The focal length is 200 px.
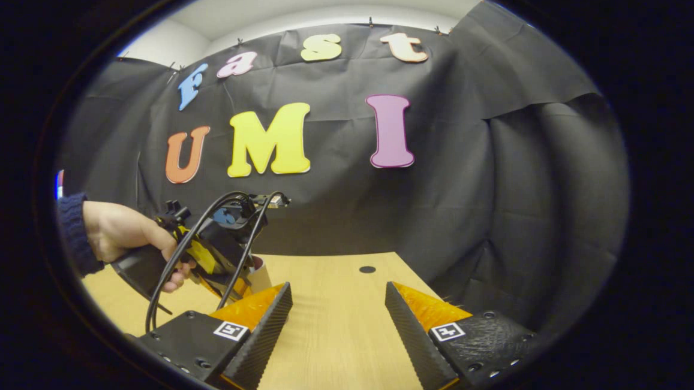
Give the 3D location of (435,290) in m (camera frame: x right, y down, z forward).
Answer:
(0.387, 0.466, 0.680)

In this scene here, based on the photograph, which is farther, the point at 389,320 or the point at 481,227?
the point at 481,227

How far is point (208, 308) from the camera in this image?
28.8 centimetres

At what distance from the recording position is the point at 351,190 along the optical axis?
2.177 feet

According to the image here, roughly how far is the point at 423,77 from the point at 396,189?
21.40 inches

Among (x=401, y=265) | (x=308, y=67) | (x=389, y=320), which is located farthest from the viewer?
(x=308, y=67)

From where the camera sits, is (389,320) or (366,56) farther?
(366,56)

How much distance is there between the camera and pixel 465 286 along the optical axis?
0.661 m

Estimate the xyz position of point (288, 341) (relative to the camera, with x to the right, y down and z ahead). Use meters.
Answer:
(-0.105, 0.306, 0.243)

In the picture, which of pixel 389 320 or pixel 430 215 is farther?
pixel 430 215

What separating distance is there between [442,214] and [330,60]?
0.886 meters

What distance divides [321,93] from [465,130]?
23.27 inches

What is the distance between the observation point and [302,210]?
67.9cm

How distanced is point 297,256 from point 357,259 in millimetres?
232

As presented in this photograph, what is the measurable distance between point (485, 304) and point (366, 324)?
0.643 meters

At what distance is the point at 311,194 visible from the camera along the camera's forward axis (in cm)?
67.0

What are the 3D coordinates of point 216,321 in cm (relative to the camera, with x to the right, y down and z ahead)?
(-6.7, 7.3, 6.0)

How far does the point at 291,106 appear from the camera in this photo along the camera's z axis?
669 mm

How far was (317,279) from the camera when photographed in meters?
0.519

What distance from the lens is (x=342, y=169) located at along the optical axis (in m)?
0.653

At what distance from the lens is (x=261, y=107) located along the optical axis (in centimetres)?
68.0

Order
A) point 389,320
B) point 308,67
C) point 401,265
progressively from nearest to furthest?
point 389,320
point 401,265
point 308,67

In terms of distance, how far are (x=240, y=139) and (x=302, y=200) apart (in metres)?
0.402
